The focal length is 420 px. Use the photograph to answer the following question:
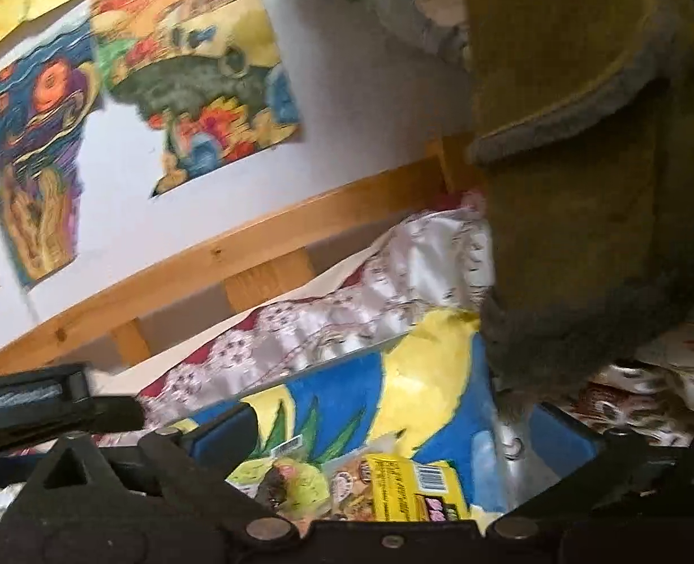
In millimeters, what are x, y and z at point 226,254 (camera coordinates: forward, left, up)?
(535, 157, 37)

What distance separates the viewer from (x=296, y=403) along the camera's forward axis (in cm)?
36.8

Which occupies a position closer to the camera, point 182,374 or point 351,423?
point 351,423

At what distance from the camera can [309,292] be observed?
499 mm

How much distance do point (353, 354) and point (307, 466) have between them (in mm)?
100

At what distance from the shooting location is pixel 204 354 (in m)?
0.462

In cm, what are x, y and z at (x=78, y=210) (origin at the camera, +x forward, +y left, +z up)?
(55.1, 41.5, 11.3)

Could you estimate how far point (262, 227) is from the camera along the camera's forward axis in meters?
0.534

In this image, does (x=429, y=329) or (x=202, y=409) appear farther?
(x=202, y=409)

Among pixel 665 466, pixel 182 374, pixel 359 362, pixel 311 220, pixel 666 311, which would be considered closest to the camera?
pixel 665 466

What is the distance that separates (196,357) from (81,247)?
0.297 metres

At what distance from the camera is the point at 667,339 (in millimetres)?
173

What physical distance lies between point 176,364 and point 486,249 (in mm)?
362

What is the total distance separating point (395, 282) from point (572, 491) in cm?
38.2

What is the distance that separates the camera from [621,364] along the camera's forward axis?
194mm

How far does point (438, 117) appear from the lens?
1.894 ft

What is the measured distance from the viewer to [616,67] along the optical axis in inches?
4.90
